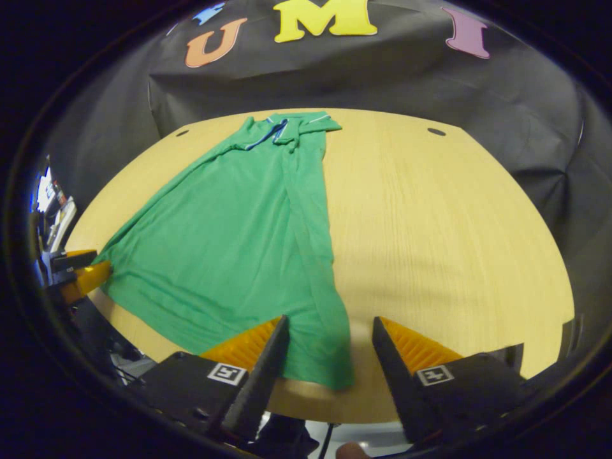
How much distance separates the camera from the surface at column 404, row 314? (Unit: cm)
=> 14 centimeters.
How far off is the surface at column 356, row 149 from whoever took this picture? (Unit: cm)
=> 33 centimeters.
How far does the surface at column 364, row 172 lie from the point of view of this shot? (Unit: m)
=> 0.28 meters.
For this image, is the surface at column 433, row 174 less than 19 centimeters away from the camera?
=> Nope.
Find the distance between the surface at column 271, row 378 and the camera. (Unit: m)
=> 0.08 meters.
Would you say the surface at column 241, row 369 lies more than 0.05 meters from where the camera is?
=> Yep.
